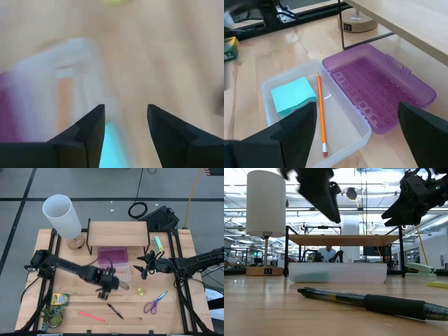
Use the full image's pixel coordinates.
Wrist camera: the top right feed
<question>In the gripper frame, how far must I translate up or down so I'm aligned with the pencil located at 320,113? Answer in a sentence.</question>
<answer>In the eye-in-hand camera, the up/down gap between the gripper's aim and the pencil located at 320,113 is 10.1 centimeters down.</answer>
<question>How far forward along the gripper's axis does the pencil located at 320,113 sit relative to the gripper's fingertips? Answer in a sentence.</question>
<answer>Ignoring sideways offset, the pencil located at 320,113 is ahead of the fingertips along the gripper's axis by 15.1 centimeters.</answer>
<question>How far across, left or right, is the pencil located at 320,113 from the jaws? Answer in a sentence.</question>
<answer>The sideways correction needed to align the end effector with the pencil located at 320,113 is 4.9 centimeters left.</answer>
